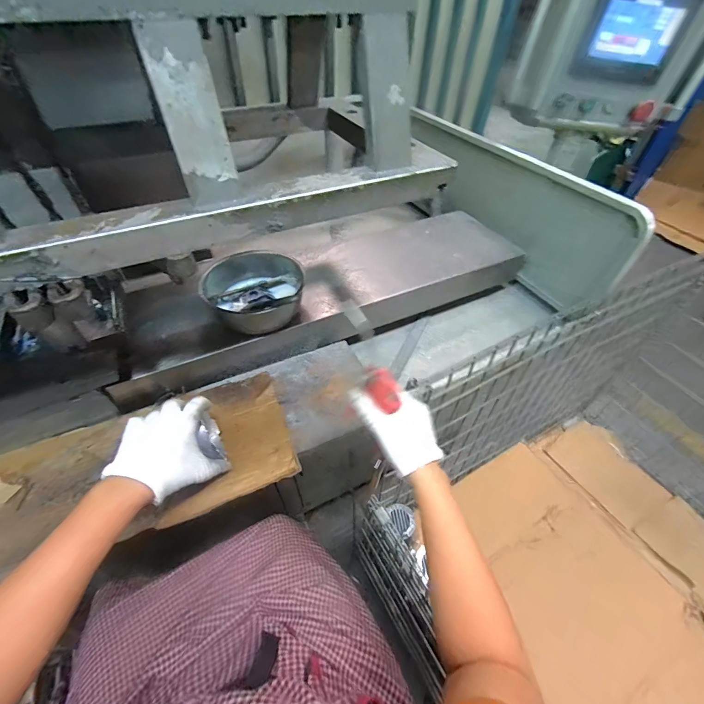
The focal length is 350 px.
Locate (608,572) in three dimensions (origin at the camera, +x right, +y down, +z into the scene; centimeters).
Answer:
(63.1, 54.4, 85.3)

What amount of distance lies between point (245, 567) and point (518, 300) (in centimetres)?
84.8

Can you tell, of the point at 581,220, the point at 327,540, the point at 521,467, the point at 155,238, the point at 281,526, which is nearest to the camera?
the point at 155,238

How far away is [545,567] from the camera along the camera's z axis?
931 mm

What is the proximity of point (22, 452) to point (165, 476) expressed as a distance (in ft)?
1.017

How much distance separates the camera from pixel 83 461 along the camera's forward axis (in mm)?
527

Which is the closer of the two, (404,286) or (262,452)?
(262,452)

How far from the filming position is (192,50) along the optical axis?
13.12 inches

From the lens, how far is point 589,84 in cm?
70.3

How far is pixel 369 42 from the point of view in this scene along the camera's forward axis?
39.0cm

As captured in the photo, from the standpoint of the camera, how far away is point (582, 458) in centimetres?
122.7

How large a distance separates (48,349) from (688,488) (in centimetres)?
179.3

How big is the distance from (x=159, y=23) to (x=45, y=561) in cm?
51.0

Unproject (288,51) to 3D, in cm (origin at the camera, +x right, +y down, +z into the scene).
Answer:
(-10.7, -50.5, 58.2)

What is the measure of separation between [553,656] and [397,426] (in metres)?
0.881

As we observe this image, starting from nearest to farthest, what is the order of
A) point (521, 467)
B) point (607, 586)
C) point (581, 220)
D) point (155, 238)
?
point (155, 238), point (581, 220), point (607, 586), point (521, 467)

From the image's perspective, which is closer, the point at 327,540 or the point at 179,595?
the point at 179,595

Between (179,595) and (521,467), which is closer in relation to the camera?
(179,595)

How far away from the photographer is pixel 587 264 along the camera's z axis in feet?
2.454

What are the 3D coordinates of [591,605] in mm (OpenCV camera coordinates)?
(582, 617, 840)

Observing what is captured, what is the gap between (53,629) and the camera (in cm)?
31.2

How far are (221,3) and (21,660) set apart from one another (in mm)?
803

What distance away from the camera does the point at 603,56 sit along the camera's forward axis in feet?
2.206
